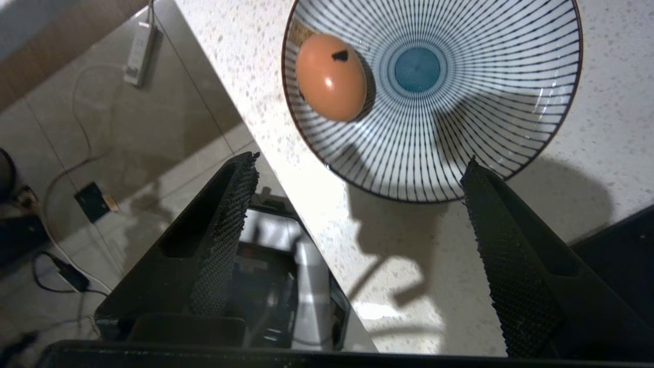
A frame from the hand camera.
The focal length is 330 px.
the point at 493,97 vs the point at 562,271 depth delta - 0.14 metres
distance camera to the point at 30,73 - 1.23 metres
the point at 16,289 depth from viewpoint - 1.28 metres
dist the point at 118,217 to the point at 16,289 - 0.54 metres
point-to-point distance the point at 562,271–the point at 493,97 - 0.17 metres
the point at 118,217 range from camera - 1.20 metres
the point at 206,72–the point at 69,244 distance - 0.83 metres
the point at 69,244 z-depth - 1.24 metres
